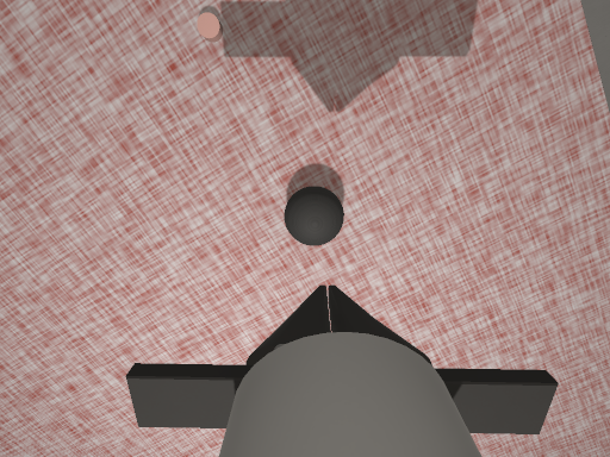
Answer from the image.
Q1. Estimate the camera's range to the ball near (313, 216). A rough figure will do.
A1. 26 centimetres.

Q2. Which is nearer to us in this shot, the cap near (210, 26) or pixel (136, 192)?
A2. The cap near (210, 26).

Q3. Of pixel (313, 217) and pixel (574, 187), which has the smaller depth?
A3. Pixel (313, 217).

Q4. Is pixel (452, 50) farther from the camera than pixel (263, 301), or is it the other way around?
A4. Pixel (263, 301).

